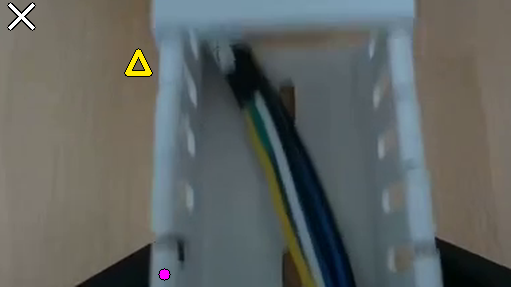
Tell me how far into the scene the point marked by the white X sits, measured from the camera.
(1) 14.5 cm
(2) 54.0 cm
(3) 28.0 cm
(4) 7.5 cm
(1)
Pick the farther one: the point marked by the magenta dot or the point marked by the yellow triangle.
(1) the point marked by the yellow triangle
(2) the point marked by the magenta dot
(1)
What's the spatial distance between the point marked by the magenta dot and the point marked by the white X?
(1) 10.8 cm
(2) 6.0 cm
(1)
